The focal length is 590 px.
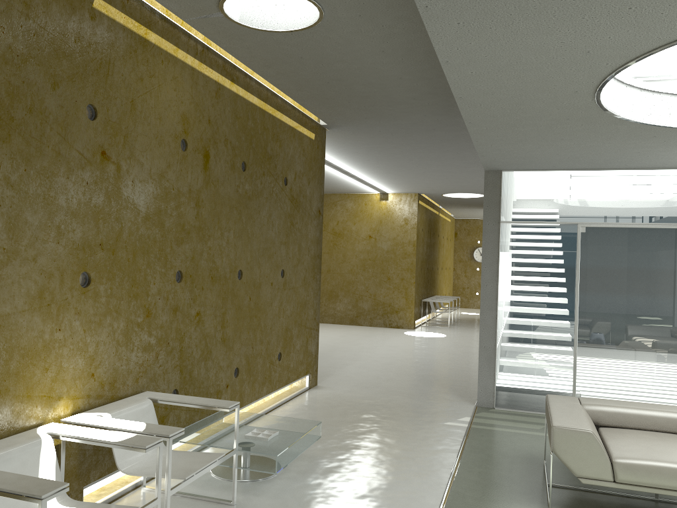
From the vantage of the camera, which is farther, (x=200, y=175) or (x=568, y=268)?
(x=568, y=268)

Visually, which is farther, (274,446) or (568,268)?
(568,268)

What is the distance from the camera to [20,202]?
3.03 meters

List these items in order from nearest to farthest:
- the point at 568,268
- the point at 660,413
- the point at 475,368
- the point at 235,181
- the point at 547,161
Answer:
1. the point at 660,413
2. the point at 235,181
3. the point at 547,161
4. the point at 568,268
5. the point at 475,368

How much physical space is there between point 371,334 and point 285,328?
263 inches

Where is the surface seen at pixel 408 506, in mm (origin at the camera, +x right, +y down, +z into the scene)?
(468, 1676, 3895)

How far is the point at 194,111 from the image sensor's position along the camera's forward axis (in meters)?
4.57

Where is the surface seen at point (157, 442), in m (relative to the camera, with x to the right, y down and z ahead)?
(-0.92, 0.96, 2.98)

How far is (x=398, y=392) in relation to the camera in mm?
7278

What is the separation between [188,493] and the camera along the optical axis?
3.93m

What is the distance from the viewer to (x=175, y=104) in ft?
14.2

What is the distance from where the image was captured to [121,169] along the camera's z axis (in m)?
3.78

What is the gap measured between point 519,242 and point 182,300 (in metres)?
3.88

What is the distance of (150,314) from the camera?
412cm

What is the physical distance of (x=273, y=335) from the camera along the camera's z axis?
6.16m

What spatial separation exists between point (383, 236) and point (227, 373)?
375 inches

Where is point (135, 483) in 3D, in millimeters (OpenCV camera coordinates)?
(-1399, 1586, 4047)

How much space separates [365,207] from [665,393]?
9.25 m

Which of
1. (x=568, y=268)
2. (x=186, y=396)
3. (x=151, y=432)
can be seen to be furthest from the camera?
(x=568, y=268)

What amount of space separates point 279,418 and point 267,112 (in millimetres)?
2965

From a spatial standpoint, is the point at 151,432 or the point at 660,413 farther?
the point at 660,413

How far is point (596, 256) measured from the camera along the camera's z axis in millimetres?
6317

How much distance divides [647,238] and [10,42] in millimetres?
5938
